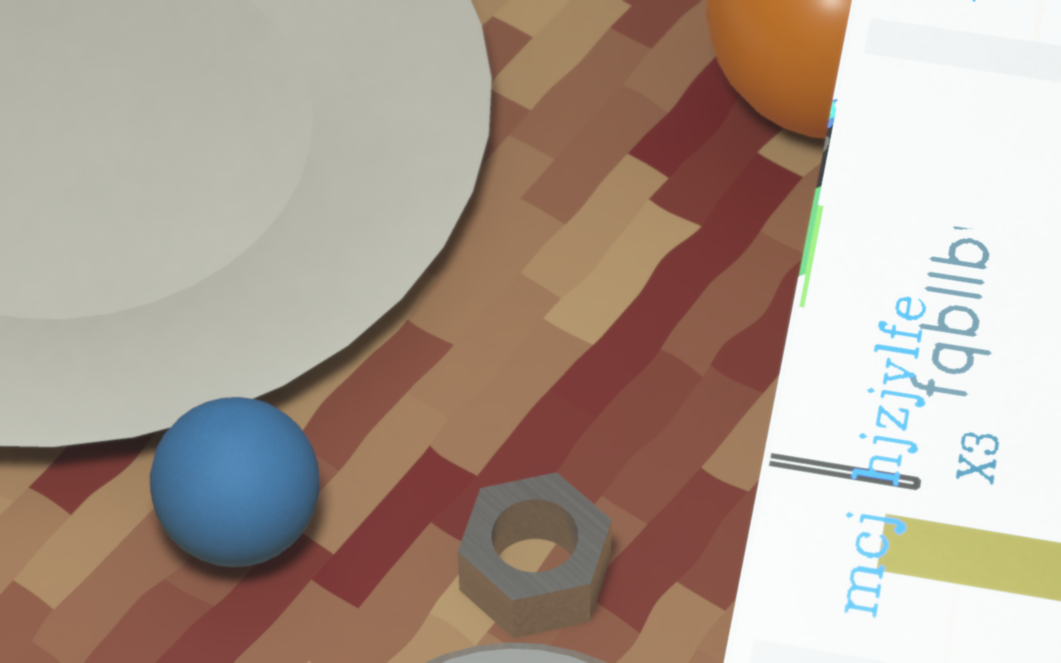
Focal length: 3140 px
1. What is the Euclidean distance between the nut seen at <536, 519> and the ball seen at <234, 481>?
7.5 centimetres or so.
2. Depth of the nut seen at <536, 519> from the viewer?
The depth is 74.5 centimetres.
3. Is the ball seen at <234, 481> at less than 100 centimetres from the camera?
yes
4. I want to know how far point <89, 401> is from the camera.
76.0 centimetres.
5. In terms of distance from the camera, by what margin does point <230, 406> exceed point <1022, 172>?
By about 29.5 centimetres.
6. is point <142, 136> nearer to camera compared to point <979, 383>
no
